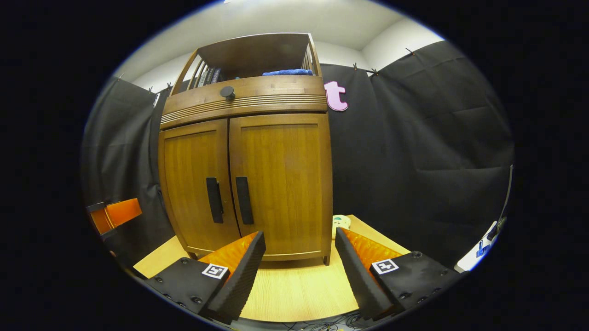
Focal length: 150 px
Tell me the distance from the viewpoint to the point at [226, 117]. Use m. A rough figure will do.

It's 0.36 meters away.

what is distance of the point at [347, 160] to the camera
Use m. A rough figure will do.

I'd say 0.98 meters.

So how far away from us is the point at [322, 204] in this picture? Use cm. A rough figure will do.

Somewhere near 39 centimeters.

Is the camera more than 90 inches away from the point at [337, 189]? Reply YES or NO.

NO

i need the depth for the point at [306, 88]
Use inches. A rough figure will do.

15 inches, roughly.

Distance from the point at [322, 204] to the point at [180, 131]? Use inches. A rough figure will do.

Around 20 inches.

